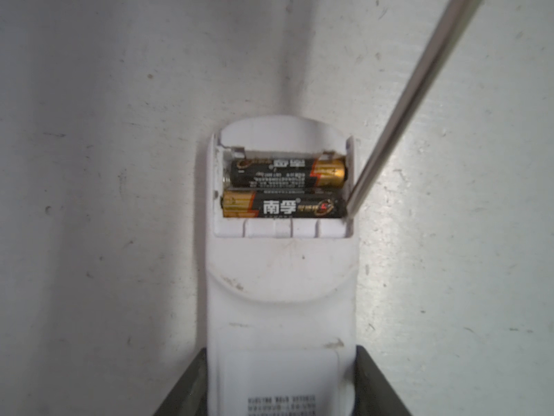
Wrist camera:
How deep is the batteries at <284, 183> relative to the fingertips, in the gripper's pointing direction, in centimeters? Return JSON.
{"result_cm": 2.3}
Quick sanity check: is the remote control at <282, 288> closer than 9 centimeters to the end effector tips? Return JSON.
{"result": true}
